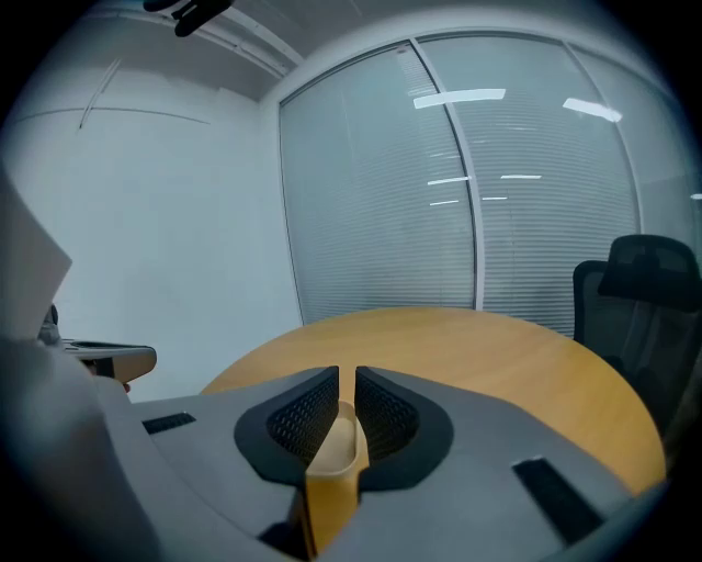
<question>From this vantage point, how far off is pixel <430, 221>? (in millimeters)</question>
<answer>about 630mm</answer>
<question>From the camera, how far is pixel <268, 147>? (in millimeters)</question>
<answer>about 882mm</answer>
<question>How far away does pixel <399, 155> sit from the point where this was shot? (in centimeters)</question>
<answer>about 62cm</answer>
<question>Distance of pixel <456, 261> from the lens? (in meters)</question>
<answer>about 0.61m</answer>
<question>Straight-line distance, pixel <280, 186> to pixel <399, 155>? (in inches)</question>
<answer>about 29in</answer>
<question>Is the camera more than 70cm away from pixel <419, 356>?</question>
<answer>nope</answer>
